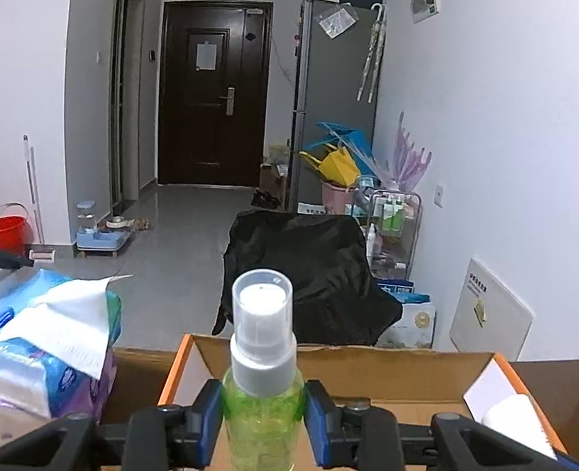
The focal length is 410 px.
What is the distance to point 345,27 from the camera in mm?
2579

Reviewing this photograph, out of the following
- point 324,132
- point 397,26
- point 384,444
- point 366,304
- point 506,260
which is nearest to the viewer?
point 384,444

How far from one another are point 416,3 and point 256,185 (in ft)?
9.865

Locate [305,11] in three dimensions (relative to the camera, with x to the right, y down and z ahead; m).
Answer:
(0.129, -1.538, 2.538)

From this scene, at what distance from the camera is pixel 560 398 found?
16.79 inches

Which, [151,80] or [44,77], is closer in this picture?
[44,77]

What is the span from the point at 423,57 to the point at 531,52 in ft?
3.149

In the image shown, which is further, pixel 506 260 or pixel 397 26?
pixel 397 26

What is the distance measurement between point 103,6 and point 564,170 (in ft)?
9.995

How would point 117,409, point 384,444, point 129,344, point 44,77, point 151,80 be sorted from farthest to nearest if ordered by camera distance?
point 151,80 > point 44,77 > point 129,344 > point 117,409 > point 384,444

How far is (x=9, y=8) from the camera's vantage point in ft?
6.201

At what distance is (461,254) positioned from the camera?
1.483 metres

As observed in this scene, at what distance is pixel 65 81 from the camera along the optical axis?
215.0 cm

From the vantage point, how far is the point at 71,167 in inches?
94.52

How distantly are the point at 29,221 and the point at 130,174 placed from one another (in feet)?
4.499

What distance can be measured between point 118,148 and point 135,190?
483mm

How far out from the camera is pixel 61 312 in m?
0.305

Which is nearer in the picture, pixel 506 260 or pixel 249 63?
pixel 506 260

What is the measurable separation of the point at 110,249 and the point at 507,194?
228.8 cm

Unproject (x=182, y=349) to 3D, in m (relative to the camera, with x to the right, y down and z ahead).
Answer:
(-0.096, 0.101, 0.353)

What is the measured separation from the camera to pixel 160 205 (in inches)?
147.54

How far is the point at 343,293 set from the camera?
1401mm

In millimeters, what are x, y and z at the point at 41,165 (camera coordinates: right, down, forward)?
(-1548, -485, 2257)
